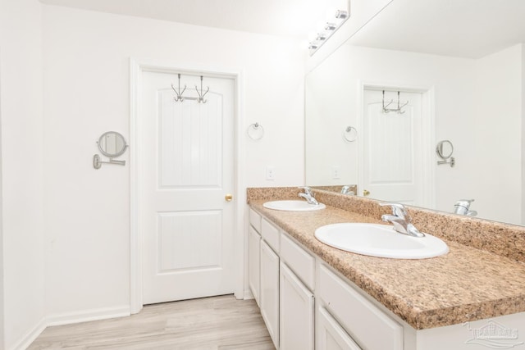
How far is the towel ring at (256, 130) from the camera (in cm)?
218.4
